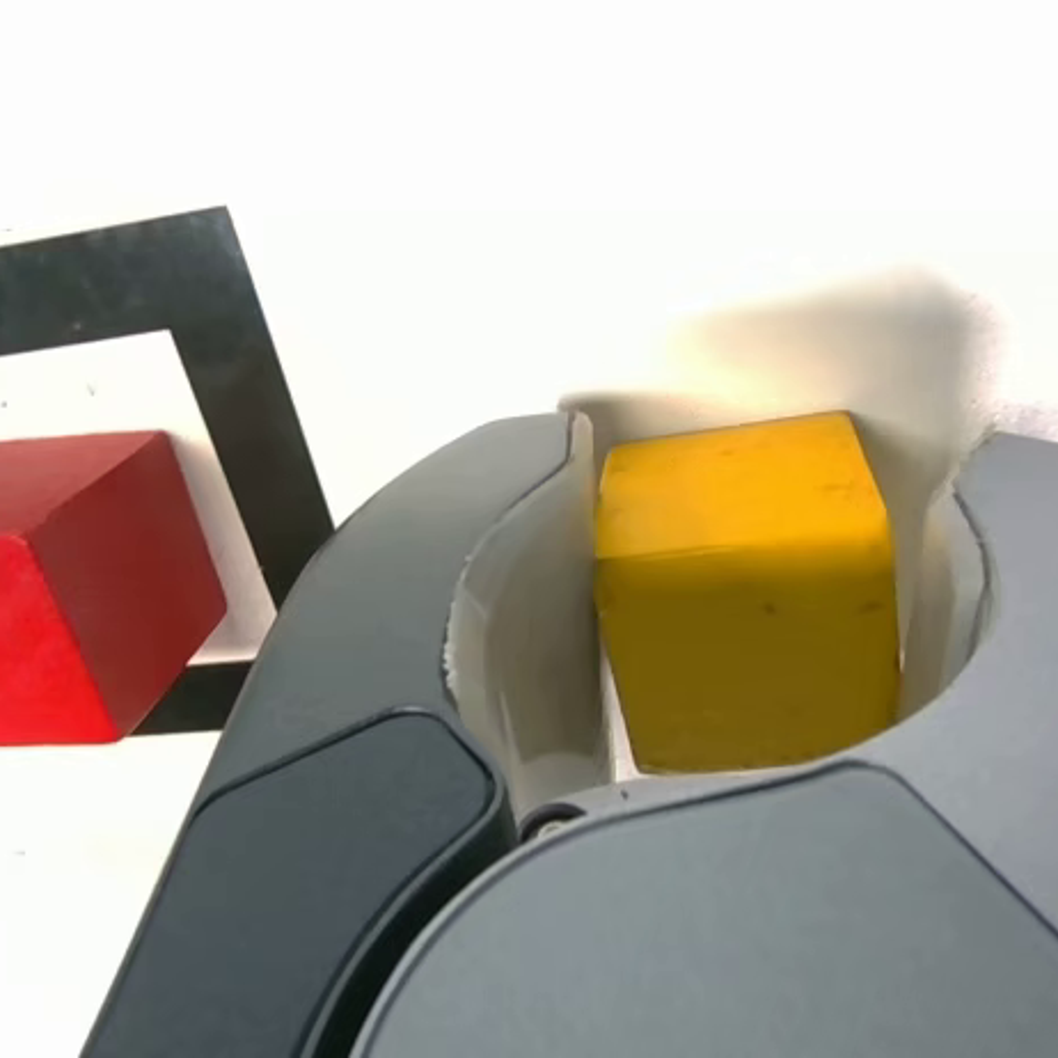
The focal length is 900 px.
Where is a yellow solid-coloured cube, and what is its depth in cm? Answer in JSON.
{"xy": [747, 621], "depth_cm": 11.7}
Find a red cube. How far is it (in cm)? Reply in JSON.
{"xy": [40, 589], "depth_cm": 13.2}
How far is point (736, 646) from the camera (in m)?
0.12
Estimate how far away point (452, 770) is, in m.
0.07
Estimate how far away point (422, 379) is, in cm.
15.1
